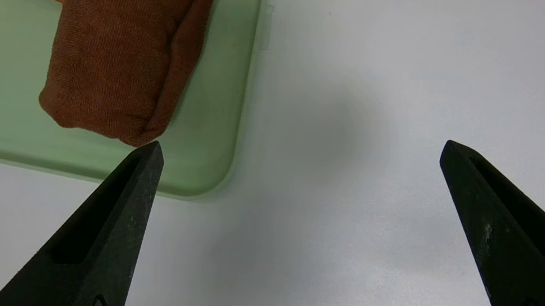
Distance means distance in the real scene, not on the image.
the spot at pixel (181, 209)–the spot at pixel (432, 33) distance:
7.9 inches
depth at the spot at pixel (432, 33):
9.2 inches
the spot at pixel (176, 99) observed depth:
9.1 inches
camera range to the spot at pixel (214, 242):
9.7 inches
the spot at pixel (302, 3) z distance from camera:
9.8 inches
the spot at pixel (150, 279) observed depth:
9.9 inches
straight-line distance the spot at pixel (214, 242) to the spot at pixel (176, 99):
3.9 inches
